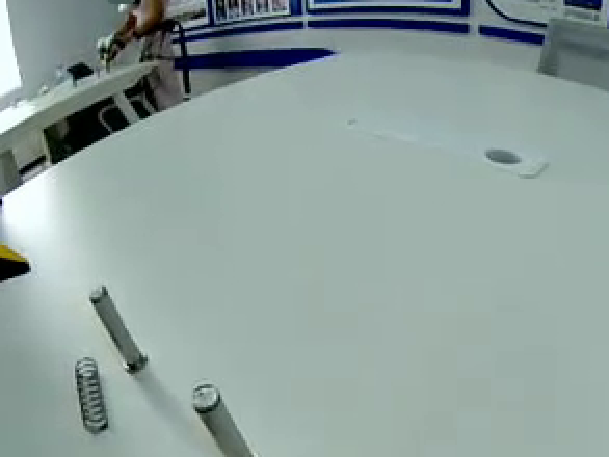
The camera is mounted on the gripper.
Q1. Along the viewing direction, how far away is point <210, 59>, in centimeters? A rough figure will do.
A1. About 380 cm.

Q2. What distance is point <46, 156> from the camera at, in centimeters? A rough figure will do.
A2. About 378 cm.

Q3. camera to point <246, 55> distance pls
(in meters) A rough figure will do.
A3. About 3.44 m.

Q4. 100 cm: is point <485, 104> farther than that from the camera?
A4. Nope.

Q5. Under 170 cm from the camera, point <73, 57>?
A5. Nope.

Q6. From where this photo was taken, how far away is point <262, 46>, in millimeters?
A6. About 3271 mm.

